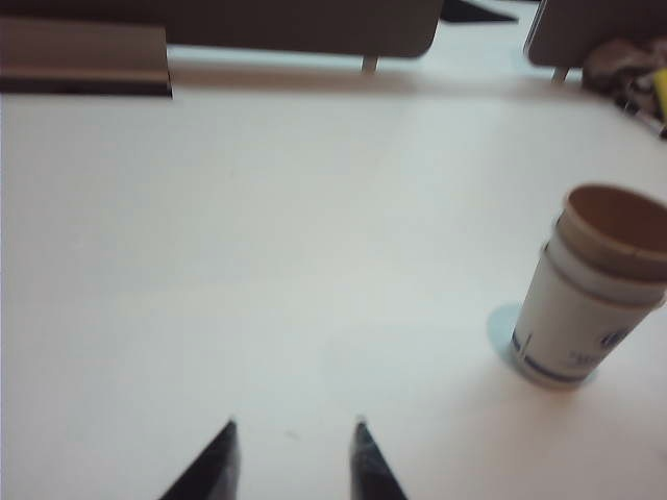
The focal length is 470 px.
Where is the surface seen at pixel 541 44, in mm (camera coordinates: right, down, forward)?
(361, -376, 863)

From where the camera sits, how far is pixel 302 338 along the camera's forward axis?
12.79 inches

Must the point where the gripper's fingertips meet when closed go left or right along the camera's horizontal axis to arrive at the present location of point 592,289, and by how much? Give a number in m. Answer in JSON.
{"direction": "right", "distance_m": 0.148}

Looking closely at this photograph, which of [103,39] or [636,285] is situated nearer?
[636,285]

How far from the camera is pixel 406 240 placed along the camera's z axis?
43.5 cm

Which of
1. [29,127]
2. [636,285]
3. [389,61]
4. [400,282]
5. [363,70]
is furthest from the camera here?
[389,61]

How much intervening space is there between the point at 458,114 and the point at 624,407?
1.620 ft

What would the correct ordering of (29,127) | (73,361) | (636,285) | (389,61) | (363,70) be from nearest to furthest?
(636,285) < (73,361) < (29,127) < (363,70) < (389,61)

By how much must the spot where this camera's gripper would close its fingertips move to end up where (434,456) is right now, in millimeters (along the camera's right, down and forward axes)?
(62, 80, 176)

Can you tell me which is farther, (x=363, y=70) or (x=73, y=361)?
(x=363, y=70)

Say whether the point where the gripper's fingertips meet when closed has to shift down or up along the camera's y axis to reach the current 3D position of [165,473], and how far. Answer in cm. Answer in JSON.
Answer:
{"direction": "down", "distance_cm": 7.5}

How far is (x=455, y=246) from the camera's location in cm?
43.9

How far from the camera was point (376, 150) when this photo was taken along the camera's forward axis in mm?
570

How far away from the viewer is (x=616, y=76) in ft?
2.809

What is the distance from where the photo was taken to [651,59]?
2.729 feet

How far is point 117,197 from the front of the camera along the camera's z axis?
418 mm

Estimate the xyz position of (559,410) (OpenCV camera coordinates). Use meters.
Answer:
(0.141, 0.104, 0.310)

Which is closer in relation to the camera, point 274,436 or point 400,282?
point 274,436

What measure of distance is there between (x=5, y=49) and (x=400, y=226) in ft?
1.767

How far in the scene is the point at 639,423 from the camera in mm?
312

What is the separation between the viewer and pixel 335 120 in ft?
2.028

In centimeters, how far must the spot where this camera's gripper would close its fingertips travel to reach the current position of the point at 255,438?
18.6

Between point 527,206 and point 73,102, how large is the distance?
1.721 feet

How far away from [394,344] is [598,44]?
2.754 feet

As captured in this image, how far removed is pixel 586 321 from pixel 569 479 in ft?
0.299

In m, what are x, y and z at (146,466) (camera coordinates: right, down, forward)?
(-0.100, 0.110, 0.244)

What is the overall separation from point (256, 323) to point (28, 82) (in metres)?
0.468
